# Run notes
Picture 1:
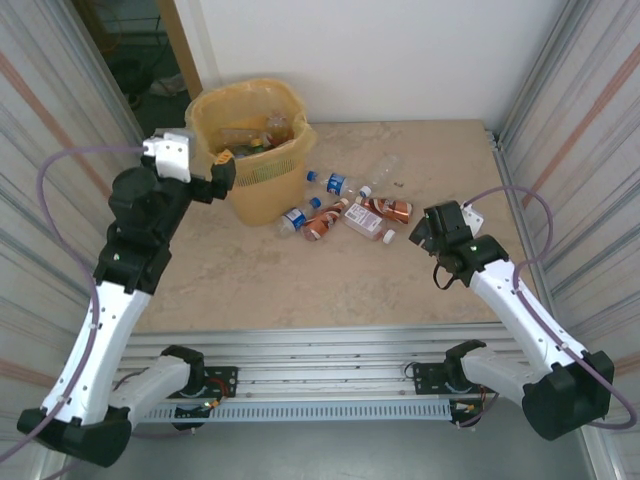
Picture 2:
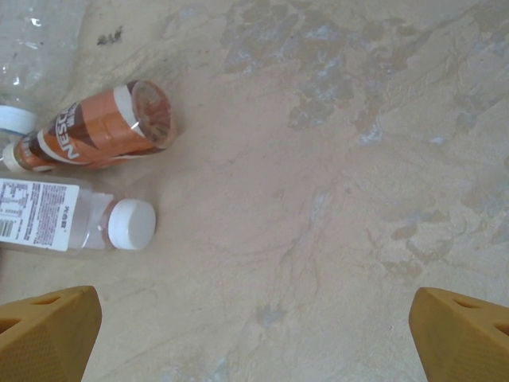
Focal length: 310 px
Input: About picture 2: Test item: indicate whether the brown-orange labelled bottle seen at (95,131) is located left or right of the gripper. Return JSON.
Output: {"answer": "left"}
